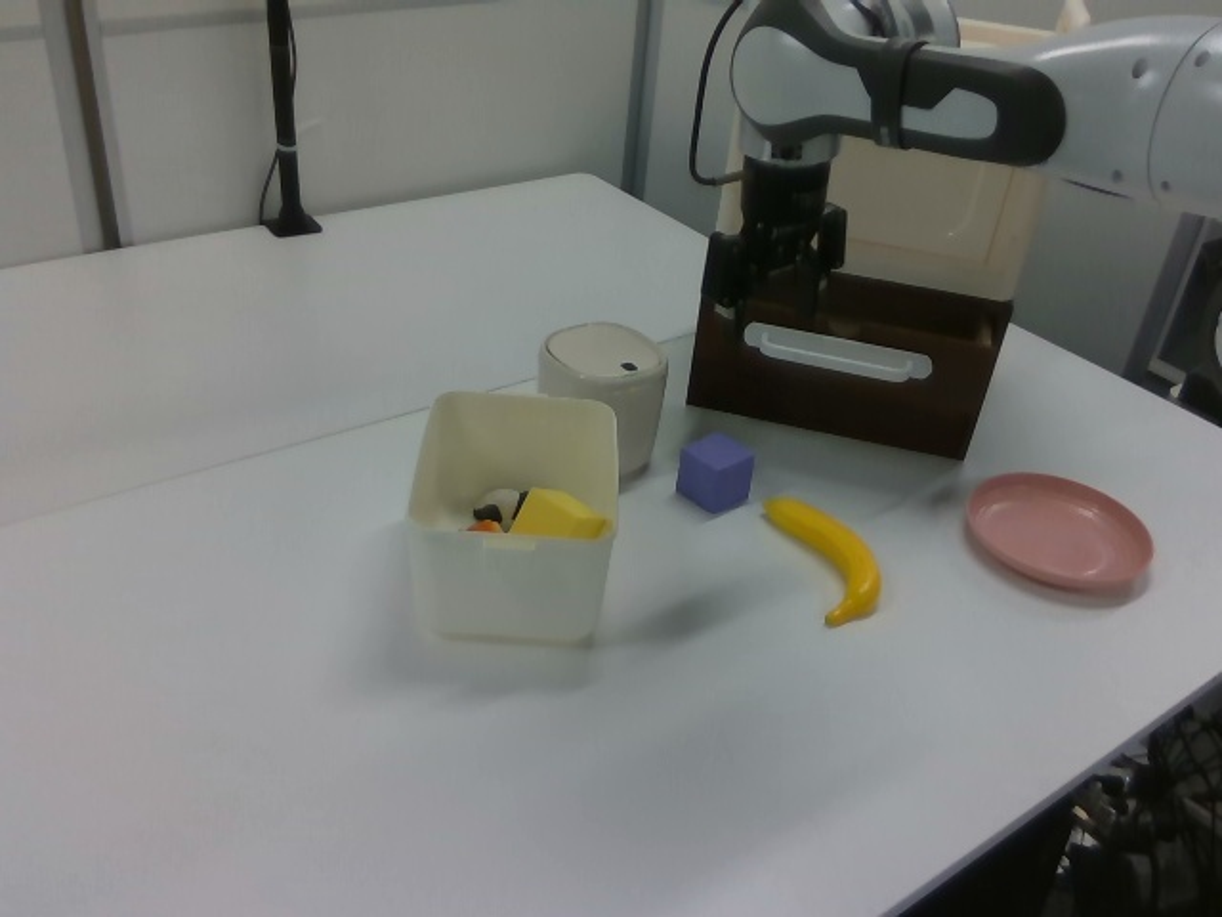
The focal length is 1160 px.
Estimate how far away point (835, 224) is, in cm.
106.1
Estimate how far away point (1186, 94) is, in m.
0.652
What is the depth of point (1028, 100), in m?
0.694
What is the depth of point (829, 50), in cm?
77.6
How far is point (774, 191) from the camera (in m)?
0.983
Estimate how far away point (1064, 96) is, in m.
0.689
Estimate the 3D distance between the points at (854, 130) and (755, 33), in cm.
10.2
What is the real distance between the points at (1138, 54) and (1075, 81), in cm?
3.6
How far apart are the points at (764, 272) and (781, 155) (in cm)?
11.1
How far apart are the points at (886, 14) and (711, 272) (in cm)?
27.5
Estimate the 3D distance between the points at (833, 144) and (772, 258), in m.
0.113
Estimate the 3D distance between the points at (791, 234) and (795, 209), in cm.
4.6
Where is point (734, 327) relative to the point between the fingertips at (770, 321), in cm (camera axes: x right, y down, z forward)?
-3.8, 0.9, -3.4
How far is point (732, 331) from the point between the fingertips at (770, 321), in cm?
5.3
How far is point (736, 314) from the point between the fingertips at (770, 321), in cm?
5.6
